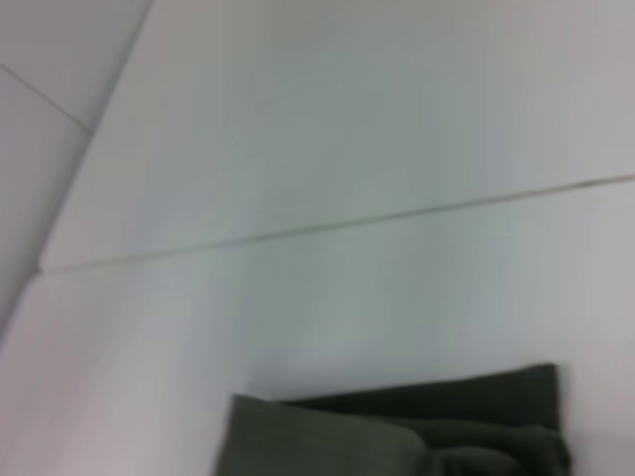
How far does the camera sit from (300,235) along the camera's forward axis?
1.698 feet

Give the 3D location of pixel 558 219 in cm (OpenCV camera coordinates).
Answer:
(14.7, -1.3, 37.9)

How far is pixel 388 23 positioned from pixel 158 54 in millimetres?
448

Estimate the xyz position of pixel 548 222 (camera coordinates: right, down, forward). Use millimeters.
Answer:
(142, -11, 382)

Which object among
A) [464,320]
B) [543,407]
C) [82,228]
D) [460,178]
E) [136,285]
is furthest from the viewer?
[82,228]

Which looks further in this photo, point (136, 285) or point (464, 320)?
point (136, 285)

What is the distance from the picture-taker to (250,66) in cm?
71.6

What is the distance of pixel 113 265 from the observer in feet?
2.269

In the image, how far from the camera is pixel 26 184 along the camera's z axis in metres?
0.839

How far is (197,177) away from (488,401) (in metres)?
0.429

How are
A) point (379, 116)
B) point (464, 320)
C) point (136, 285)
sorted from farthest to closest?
point (136, 285) → point (379, 116) → point (464, 320)

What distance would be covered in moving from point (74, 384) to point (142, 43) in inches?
22.82

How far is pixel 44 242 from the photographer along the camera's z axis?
2.784 ft

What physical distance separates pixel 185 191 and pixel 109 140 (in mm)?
263

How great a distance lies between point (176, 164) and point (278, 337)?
321 mm

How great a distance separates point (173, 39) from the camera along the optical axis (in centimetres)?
89.9

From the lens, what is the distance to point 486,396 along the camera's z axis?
0.349m

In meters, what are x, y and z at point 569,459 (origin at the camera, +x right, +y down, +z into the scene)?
(0.125, 0.112, 0.309)

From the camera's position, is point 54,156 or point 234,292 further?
point 54,156

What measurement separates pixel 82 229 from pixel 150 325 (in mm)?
260

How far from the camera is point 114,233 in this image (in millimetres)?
725

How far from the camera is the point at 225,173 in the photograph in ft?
2.091
